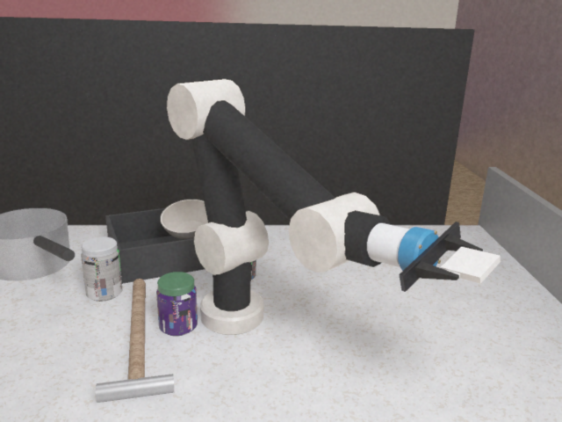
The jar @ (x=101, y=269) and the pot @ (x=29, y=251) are 191 mm apart.
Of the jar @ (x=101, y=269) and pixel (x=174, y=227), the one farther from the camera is pixel (x=174, y=227).
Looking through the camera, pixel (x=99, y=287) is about 996 mm away.
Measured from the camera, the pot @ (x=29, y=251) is 1061 mm away.
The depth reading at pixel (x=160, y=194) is 1623 mm.
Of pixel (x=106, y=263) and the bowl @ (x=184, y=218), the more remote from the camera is the bowl @ (x=184, y=218).
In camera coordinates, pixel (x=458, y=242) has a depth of 620 mm.
